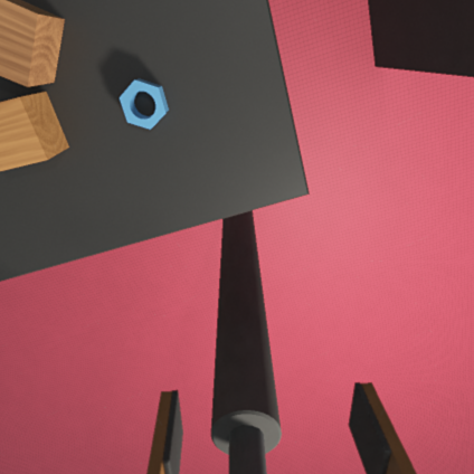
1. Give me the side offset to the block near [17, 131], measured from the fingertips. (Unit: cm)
16.2 cm to the left.
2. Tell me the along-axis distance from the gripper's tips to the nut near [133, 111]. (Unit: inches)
10.1 in.
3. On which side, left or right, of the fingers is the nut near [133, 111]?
Left.
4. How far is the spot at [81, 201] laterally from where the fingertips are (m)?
0.142 m to the left.
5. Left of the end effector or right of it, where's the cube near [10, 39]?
Left.
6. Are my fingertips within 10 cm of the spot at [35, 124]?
No.
